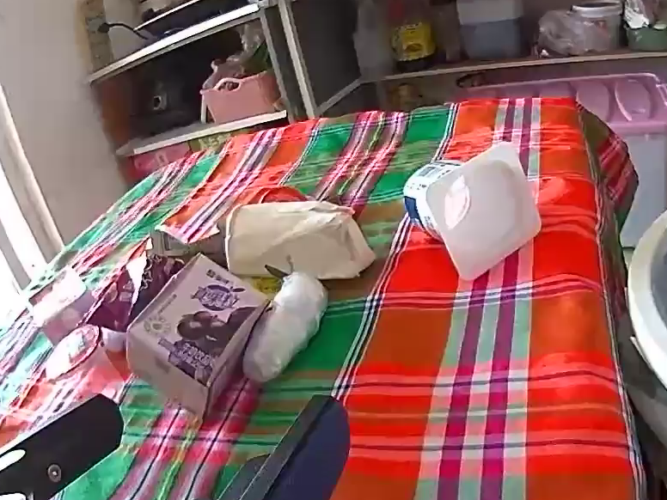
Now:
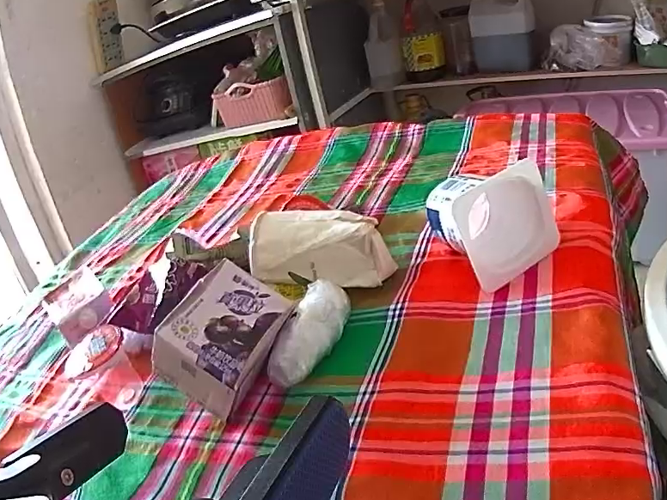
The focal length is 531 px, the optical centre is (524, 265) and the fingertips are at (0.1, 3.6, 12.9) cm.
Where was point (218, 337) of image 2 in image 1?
[191, 333]
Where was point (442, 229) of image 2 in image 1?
[420, 217]
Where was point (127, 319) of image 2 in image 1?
[105, 317]
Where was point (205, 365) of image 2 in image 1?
[178, 362]
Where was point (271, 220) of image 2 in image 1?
[247, 213]
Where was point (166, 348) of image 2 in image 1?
[139, 346]
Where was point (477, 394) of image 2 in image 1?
[453, 387]
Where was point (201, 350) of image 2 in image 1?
[173, 347]
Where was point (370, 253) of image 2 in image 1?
[346, 243]
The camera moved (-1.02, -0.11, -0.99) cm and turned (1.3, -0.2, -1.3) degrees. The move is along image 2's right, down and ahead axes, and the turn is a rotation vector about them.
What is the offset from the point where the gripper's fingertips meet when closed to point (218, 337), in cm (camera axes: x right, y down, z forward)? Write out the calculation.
Match in image 1: (191, 333)
Lens distortion: too large to triangulate
Depth by eye ≈ 22.7 cm
Right of the camera ≈ -15.0 cm
Down from the camera ≈ 3.5 cm
Offset = (right, down, depth) - fingertips = (-15.0, 3.5, 22.7) - (0.1, 3.6, 12.9) = (-15.1, -0.1, 9.8) cm
Is that point where the fingertips would close? no
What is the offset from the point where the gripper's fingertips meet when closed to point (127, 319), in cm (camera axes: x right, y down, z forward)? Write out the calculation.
Match in image 1: (105, 317)
Lens distortion: too large to triangulate
Depth by eye ≈ 24.4 cm
Right of the camera ≈ -23.1 cm
Down from the camera ≈ 3.1 cm
Offset = (right, down, depth) - fingertips = (-23.1, 3.1, 24.4) - (0.1, 3.6, 12.9) = (-23.2, -0.5, 11.5) cm
Is that point where the fingertips would close? no
